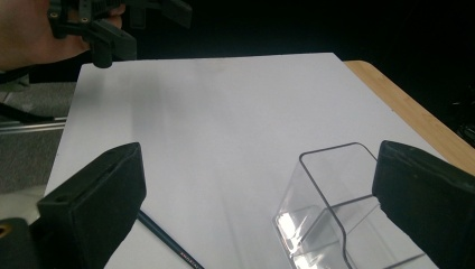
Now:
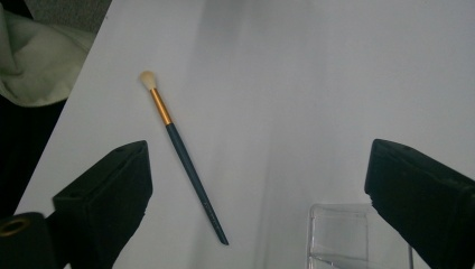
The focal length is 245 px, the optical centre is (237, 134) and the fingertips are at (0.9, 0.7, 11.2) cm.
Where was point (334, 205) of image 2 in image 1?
[291, 210]
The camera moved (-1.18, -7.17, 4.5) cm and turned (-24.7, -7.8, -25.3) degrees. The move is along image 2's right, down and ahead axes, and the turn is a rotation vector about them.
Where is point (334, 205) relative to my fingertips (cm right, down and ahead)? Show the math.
Same point in image 1: (291, 210)
Lens distortion: small
Without the rotation = (291, 210) rotated by (24.7, 7.8, 25.3) degrees = (308, 128)
Parallax in y = 128 - 205 = -77 px
Pixels from centre = 128 - 134 = -6 px
Depth = (focal length * move down - pixels from centre * move ahead) / parallax = (245 * (-7.17) - (-6) * 4.5) / (-77) = (-1756.65 - (-27)) / (-77) = -1729.65 / (-77) = 22.5 cm
Right of the camera = (x - centre x) * depth / focal length = (334 - 237) * 22.5 / 245 = 8.9 cm
Down from the camera = (y - centre y) * depth / focal length = (205 - 134) * 22.5 / 245 = 6.5 cm
From the fingertips = (right, down, depth) - fingertips = (8.9, 6.5, 22.5) - (0.9, 0.7, 11.2) = (8.0, 5.8, 11.3) cm
Is that point where the fingertips would close? no
